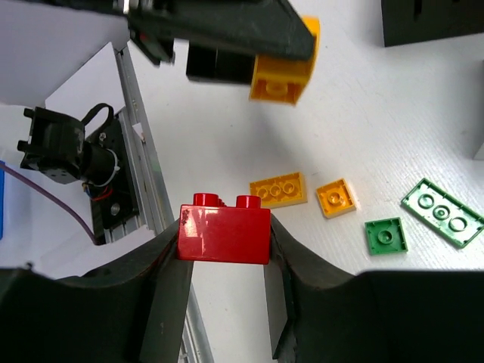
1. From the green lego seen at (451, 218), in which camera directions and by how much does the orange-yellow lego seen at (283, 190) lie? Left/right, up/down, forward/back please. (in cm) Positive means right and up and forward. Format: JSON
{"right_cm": -14.2, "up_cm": 2.4, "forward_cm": 7.7}
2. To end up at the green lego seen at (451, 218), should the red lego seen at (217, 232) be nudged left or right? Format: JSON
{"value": "right"}
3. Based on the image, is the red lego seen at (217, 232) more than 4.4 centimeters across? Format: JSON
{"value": false}
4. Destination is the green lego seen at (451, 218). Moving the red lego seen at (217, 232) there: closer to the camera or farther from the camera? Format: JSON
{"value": "farther"}
